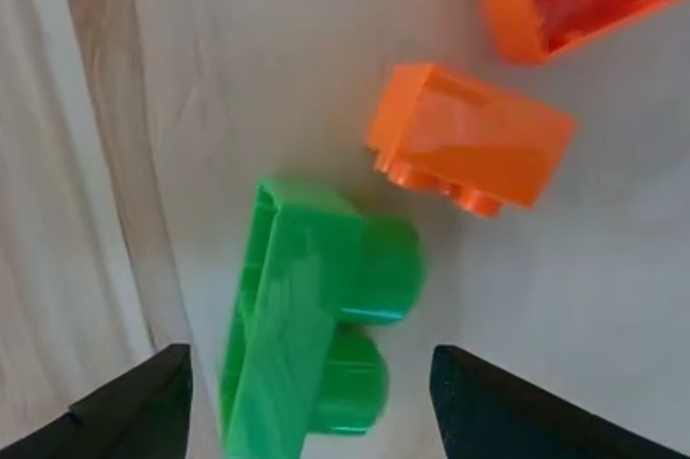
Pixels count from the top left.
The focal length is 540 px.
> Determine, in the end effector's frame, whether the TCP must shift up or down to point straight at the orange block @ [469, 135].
Shift up.
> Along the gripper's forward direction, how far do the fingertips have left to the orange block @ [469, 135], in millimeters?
About 10 mm.
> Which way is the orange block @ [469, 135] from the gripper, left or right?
The answer is right.
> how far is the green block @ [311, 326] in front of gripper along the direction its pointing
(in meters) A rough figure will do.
0.01 m or so.
